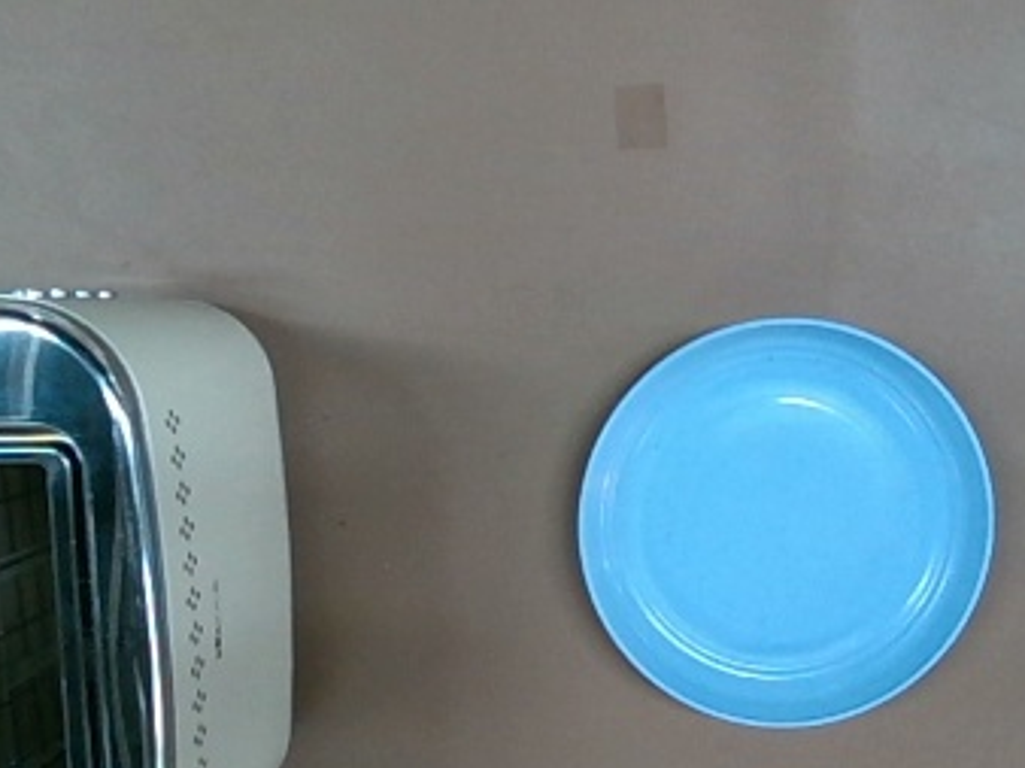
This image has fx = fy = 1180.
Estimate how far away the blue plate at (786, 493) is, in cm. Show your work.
Real size ≈ 19.9 cm
Opposite edges: (580, 522), (993, 522)
Size in the image = 993 - 580 = 413 px
Distance from the camera = focal length · real size / size in the image = 1180 · 19.9 / 413 = 56.9 cm
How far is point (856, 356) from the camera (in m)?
0.559
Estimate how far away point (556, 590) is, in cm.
58.5
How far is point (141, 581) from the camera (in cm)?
40.0
